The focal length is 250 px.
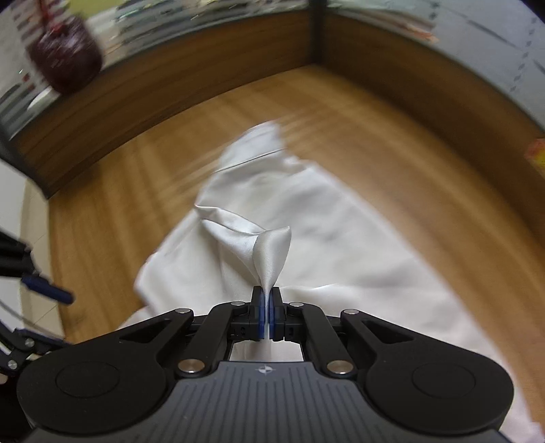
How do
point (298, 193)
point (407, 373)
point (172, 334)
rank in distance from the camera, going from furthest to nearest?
1. point (298, 193)
2. point (172, 334)
3. point (407, 373)

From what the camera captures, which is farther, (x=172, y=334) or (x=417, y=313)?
(x=417, y=313)

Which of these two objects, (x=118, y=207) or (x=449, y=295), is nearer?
(x=449, y=295)

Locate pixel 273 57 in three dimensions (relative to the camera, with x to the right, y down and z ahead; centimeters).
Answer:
(1.6, -32.6, 38.6)

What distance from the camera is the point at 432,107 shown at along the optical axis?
1.040 feet

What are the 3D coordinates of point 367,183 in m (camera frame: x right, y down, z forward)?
(0.114, -0.057, 0.263)

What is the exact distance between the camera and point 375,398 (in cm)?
4.4

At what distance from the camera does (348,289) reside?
196mm

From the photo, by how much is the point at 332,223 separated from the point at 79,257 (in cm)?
28.3

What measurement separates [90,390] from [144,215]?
24.8 cm

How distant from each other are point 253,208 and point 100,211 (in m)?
0.199

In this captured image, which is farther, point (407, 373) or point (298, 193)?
point (298, 193)

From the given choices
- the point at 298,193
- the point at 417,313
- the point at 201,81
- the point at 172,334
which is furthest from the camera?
the point at 201,81

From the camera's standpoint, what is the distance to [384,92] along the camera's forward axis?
0.382m

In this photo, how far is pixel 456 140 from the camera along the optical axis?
306 millimetres

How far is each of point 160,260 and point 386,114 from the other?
0.379m

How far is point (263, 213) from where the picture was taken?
0.241 metres

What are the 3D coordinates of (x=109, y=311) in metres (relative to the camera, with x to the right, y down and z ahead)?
(-0.153, 0.076, 0.208)

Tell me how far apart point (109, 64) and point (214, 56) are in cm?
16.8

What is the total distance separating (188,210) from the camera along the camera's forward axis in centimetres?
25.9

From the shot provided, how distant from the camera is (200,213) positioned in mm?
242

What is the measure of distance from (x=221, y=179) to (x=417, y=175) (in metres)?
0.233

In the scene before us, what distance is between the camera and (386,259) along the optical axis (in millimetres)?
205
